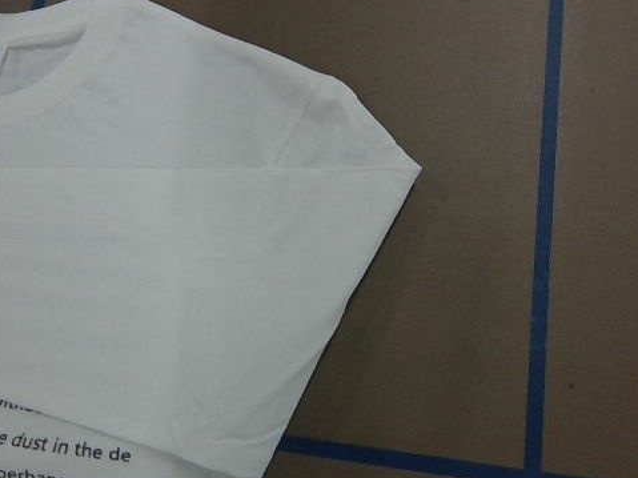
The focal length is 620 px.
Query: How far back from the lens is pixel [84, 281]?
Result: 42.9 centimetres.
Query: How far back from the lens is pixel [53, 88]?
Result: 46.9 centimetres.
Query: How far back from the lens is pixel [249, 65]?
Result: 45.4 centimetres.
Query: How far back from the lens is pixel [397, 151]?
Result: 42.6 centimetres.
